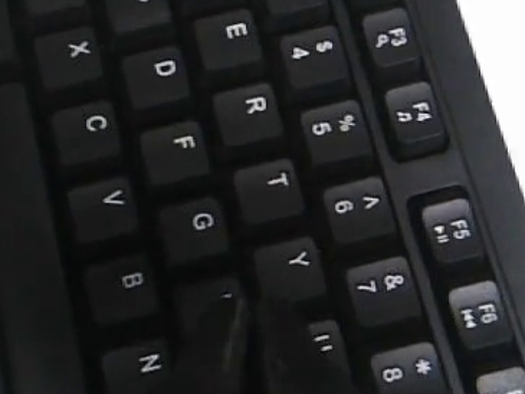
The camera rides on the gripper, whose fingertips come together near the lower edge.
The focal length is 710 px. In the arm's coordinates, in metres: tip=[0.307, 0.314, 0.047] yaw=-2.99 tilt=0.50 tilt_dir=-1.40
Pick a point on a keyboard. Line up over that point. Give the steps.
Keyboard: pixel (144, 88)
Going straight down, the gripper lands at: (247, 365)
Gap right in the image ≈ -0.025 m
Gap up in the image ≈ 0.062 m
Image right, in the arm's axes = (cos(yaw), sin(yaw)) = (cos(-2.99), sin(-2.99)) = (-0.989, -0.151)
Image up, in the arm's axes = (-sin(yaw), cos(yaw)) = (0.151, -0.989)
Move = gap right × image right + gap up × image up = -0.025 × (-0.989, -0.151) + 0.062 × (0.151, -0.989) = (0.034, -0.058) m
Goal = tip + move = (0.307, 0.314) + (0.034, -0.058) = (0.341, 0.256) m
Distance to move = √(0.034² + (-0.058)²) = 0.067 m
Already lined up (within 0.02 m)? 0.067 ≥ 0.02, so no
